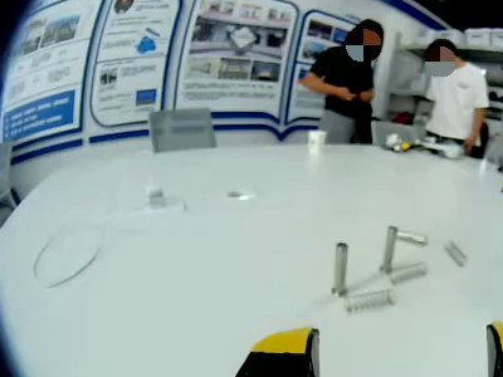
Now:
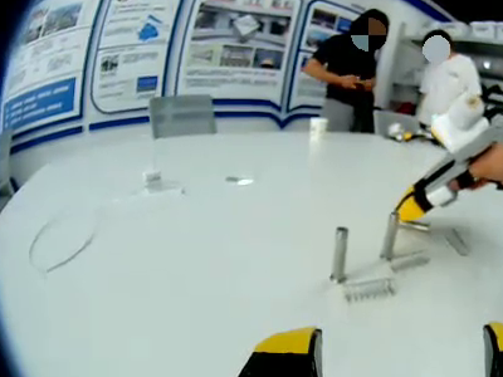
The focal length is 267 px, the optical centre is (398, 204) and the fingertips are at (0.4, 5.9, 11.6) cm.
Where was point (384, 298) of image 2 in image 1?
[384, 308]
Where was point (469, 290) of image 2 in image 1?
[468, 298]
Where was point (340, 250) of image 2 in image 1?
[340, 265]
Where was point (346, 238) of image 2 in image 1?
[346, 252]
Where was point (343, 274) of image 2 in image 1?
[344, 287]
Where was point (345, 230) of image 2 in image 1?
[345, 246]
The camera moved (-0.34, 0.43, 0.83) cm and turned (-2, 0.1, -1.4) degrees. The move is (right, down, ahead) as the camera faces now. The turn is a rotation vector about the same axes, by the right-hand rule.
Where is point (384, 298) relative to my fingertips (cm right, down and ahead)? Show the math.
In image 1: (384, 308)
Lens distortion: small
With the camera's turn undone = (384, 308) rotated by (2, -0.1, 1.4) degrees = (381, 297)
Parallax in x = 381 - 384 = -3 px, too small to triangulate
Estimated depth ≈ 24.7 cm
Right of the camera ≈ -1.3 cm
Down from the camera ≈ 9.1 cm
Offset = (right, down, depth) - fingertips = (-1.3, 9.1, 24.7) - (0.4, 5.9, 11.6) = (-1.7, 3.2, 13.1) cm
Between the fingers? no
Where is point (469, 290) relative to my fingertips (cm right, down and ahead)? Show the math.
In image 1: (468, 298)
Lens distortion: small
With the camera's turn undone = (468, 298) rotated by (2, -0.1, 1.4) degrees = (465, 289)
Parallax in x = 465 - 469 = -4 px, too small to triangulate
Estimated depth ≈ 28.0 cm
Right of the camera ≈ 8.0 cm
Down from the camera ≈ 9.7 cm
Offset = (right, down, depth) - fingertips = (8.0, 9.7, 28.0) - (0.4, 5.9, 11.6) = (7.6, 3.8, 16.4) cm
Between the fingers? no
